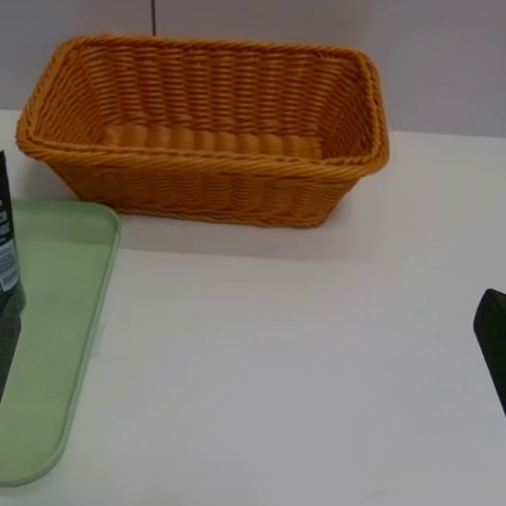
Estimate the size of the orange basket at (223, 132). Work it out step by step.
Physical size: about 28.5 cm
Edge pixels: (20, 119), (387, 141)
Size in pixels = sqrt((387 - 20)^2 + (141 - 119)^2) = 368 px
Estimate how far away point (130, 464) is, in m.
0.38
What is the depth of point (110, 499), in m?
0.37
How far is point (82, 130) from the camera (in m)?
0.55
